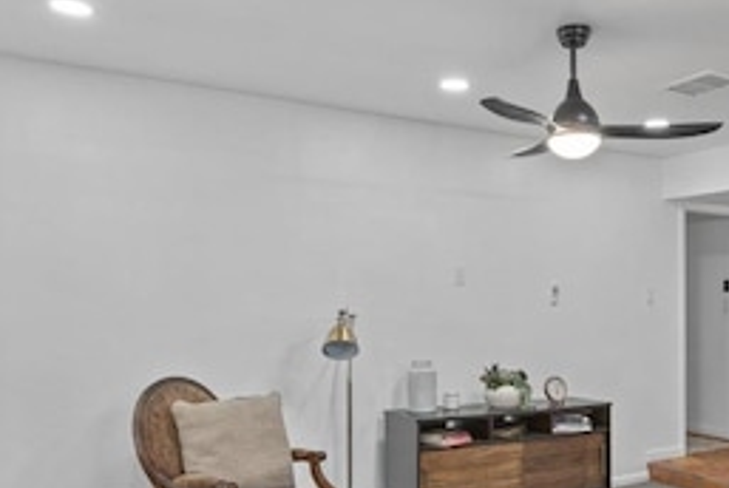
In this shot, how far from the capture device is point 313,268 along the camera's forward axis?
15.2 ft

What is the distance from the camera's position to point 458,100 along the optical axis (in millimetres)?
4498

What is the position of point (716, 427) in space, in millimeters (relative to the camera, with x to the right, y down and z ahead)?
(3168, 1644, 6501)

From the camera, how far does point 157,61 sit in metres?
4.09

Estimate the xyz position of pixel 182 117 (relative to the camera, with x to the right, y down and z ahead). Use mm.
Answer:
(-896, -640, 4424)

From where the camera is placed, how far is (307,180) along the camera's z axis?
4655 millimetres

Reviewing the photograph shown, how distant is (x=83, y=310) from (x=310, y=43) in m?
1.72

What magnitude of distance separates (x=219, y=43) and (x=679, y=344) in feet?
13.1

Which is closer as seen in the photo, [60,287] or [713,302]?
[60,287]

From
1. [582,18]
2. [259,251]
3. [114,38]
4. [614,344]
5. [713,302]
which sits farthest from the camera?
[713,302]

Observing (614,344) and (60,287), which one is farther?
(614,344)

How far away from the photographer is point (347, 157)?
476cm

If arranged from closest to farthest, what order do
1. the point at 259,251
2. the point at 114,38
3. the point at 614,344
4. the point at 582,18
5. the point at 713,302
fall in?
the point at 582,18, the point at 114,38, the point at 259,251, the point at 614,344, the point at 713,302

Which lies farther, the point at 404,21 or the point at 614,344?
the point at 614,344

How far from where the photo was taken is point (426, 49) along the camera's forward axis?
369 cm

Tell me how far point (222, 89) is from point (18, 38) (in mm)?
976

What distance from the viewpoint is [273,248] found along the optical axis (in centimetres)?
455

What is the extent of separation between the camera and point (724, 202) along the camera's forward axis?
5826mm

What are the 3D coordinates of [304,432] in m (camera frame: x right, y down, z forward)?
(-0.31, 1.08, 4.51)

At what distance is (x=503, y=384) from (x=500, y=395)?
0.30 feet

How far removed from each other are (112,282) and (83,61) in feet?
3.50

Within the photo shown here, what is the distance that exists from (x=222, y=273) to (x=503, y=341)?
1.87 meters

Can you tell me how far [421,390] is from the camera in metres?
4.64
